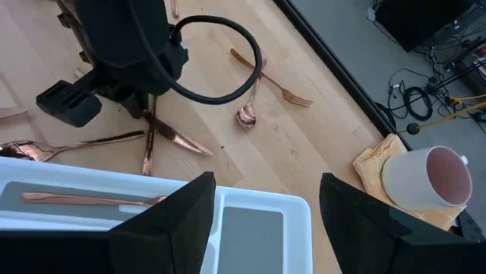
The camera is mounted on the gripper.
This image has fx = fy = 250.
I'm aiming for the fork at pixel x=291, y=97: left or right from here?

right

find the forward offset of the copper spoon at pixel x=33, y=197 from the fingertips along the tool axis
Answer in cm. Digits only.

14.2

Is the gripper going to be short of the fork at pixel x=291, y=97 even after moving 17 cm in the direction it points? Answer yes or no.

Yes.

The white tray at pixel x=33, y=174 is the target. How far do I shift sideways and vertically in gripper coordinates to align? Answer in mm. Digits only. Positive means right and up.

(-238, -73)

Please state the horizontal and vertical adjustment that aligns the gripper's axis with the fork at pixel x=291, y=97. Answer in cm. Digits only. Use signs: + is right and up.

(7.6, -3.4)

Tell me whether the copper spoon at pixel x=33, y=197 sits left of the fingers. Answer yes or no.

Yes.

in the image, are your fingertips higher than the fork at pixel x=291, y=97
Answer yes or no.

No.

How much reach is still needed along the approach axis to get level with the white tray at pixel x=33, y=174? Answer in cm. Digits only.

13.7

